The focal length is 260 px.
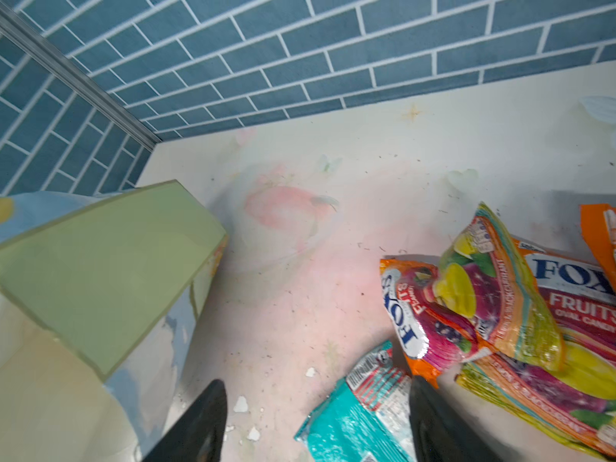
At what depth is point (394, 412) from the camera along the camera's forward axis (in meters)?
0.220

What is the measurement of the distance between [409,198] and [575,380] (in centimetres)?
22.6

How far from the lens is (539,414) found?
0.193 metres

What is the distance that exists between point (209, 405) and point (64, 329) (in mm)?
164

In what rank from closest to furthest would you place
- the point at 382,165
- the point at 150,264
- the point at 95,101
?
the point at 150,264 < the point at 382,165 < the point at 95,101

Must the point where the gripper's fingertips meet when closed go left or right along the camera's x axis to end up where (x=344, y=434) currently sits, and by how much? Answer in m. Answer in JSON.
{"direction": "right", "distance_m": 0.032}

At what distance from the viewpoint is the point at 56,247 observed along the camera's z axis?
192 mm

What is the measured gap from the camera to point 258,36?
42.7 cm

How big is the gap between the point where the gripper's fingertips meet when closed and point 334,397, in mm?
180

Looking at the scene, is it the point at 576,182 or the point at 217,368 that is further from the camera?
the point at 217,368

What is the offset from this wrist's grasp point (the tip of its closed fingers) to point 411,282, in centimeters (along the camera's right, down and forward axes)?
(10.1, -0.7, 16.1)

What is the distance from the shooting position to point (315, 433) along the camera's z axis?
23.6cm

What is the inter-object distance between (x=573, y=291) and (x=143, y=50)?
710 mm

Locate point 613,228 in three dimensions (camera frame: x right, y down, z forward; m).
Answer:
(0.249, -0.003, 0.206)

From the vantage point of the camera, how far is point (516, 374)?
0.667ft

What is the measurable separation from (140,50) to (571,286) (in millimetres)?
715

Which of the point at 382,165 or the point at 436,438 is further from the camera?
the point at 382,165

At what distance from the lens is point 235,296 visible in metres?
0.395

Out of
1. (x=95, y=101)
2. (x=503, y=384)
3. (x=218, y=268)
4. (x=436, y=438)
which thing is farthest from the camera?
(x=95, y=101)

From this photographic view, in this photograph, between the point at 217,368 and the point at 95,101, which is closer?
the point at 217,368

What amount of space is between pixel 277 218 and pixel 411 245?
0.690ft

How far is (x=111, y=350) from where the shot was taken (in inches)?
7.57

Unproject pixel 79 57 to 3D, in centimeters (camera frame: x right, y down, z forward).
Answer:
(-47.4, -33.6, 56.5)

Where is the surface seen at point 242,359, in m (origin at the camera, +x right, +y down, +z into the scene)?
(-0.087, 0.163, 0.346)

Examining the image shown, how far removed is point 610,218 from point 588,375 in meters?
0.121

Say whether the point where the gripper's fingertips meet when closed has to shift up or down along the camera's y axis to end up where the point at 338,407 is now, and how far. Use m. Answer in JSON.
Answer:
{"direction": "down", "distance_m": 0.100}

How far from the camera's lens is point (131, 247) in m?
0.243
